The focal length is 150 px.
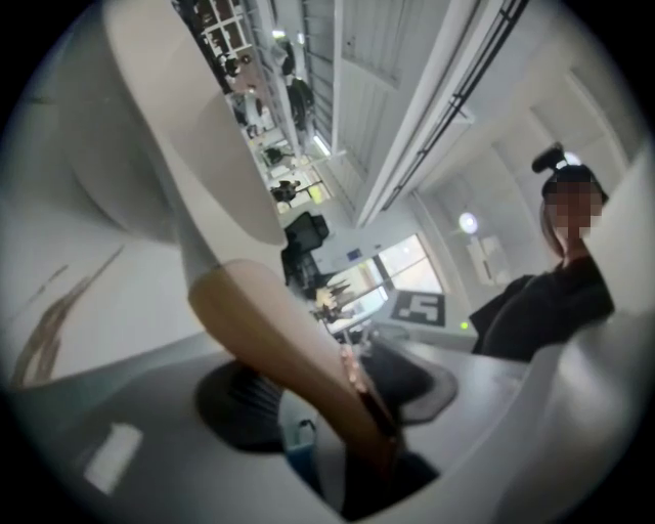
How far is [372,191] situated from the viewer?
8.882 ft

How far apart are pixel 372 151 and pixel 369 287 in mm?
3677

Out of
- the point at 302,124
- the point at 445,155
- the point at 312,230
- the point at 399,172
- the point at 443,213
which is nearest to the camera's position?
the point at 302,124

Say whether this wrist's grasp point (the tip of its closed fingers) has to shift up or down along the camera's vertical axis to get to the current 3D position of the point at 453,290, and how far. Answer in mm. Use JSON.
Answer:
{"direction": "down", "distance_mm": 913}

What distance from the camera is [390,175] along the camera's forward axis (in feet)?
7.740

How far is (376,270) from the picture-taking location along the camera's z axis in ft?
15.730

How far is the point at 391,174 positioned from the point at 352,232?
2530 millimetres

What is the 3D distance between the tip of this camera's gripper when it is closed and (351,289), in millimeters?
4680

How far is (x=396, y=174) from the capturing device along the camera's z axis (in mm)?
2210

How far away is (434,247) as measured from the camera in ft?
15.583

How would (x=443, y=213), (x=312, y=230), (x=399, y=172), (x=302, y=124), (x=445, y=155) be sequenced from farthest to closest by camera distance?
(x=443, y=213) → (x=445, y=155) → (x=399, y=172) → (x=312, y=230) → (x=302, y=124)

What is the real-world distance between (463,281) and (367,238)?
11.685 feet

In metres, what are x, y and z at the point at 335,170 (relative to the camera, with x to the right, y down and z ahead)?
(0.193, -2.943, 4.474)

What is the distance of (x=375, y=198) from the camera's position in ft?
10.056

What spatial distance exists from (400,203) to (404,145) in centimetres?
361.5

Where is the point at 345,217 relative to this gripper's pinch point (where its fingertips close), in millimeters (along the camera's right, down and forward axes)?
(516, -1506, 4706)

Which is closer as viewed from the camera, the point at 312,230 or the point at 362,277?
the point at 312,230

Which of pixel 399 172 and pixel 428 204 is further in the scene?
pixel 428 204

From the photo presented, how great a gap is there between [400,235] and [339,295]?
9.231ft

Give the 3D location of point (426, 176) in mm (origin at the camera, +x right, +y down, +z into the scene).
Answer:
(2917, -2592, 3827)

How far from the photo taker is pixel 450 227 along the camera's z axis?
4.457m

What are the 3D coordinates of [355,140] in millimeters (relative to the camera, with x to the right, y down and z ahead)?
(536, -2468, 2613)

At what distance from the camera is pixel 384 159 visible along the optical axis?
6.205ft

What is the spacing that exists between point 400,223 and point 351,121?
3.508 metres

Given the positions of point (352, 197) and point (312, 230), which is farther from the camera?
point (352, 197)

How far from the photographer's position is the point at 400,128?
131.4 centimetres

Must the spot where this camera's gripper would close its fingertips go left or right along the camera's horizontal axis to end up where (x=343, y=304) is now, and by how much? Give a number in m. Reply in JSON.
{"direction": "right", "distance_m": 0.422}
